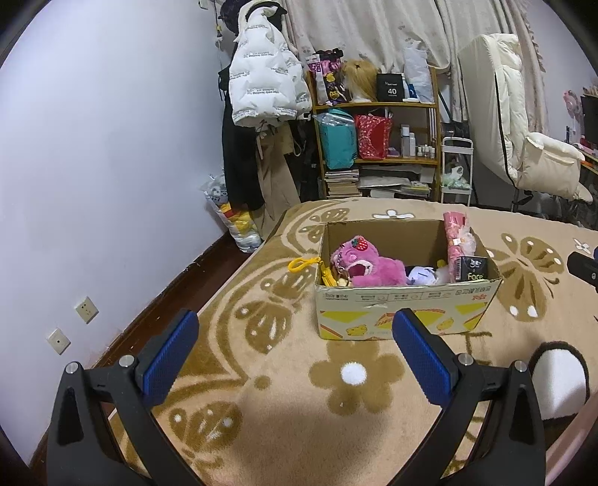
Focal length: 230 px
Estimate depth: the pale purple plush at x=422, y=276.
I'd estimate 299 millimeters.
Let me know the depth of the black tissue pack at x=475, y=268.
The depth is 240 millimeters.
which is deeper the cardboard box at x=373, y=302 or the yellow keychain toy at x=328, y=276
The yellow keychain toy, it's more distant.
The cluttered shelf at x=378, y=131 further away than the pink plush bear at x=368, y=264? True or false?
True.
Guess how far the patterned blanket at x=284, y=378 is from the lens.
Looks like 261 millimeters.
How far off is the pink wrapped pack at x=458, y=236 from whoever took this picture?
It's about 280 millimeters away.
